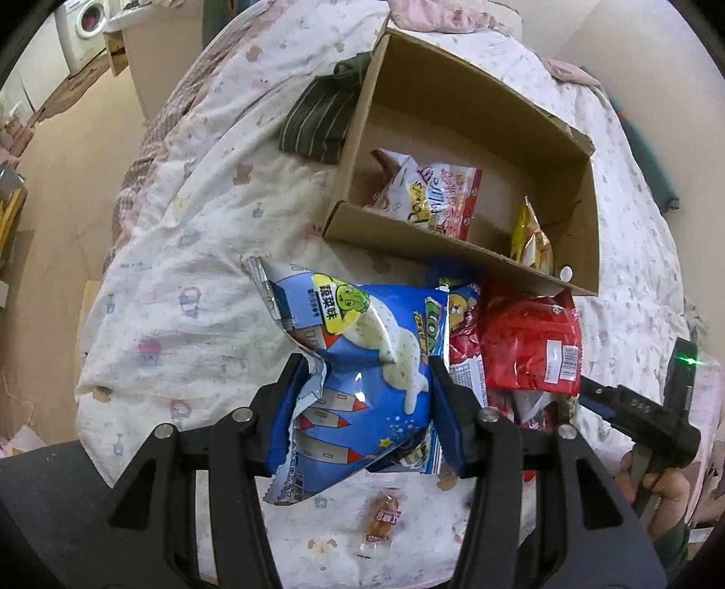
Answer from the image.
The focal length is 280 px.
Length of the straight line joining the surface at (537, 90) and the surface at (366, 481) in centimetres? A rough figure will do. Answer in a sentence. I'd say 94 cm.
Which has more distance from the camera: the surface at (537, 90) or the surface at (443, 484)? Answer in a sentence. I'd go with the surface at (537, 90).
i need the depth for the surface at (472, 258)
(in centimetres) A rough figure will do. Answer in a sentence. It's 19 cm away.
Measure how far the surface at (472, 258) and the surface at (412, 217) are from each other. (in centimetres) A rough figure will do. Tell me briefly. 6 cm
